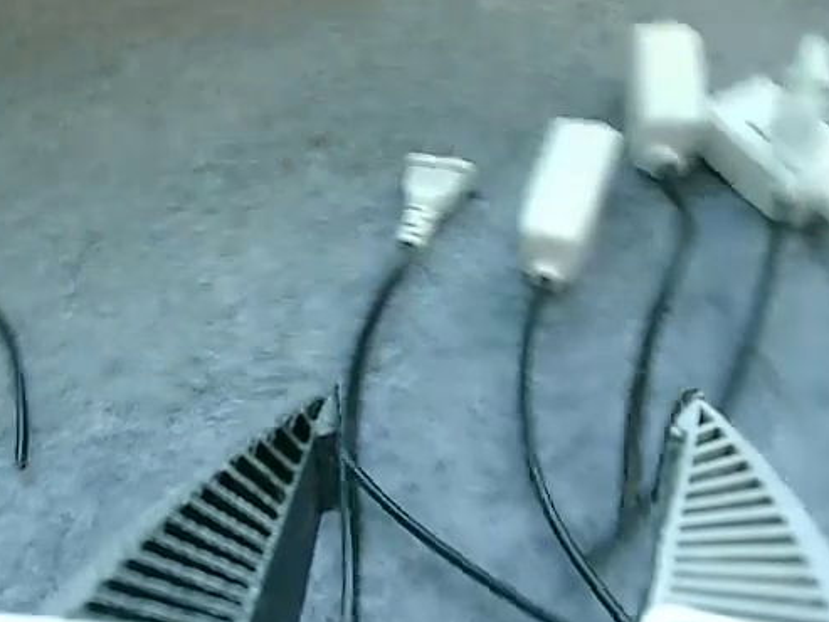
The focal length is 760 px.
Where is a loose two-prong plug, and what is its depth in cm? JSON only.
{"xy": [432, 195], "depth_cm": 25.8}
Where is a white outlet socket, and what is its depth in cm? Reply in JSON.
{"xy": [570, 199], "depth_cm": 22.6}
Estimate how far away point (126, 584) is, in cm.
8.5
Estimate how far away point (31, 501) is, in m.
0.24
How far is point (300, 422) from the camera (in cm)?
11.6
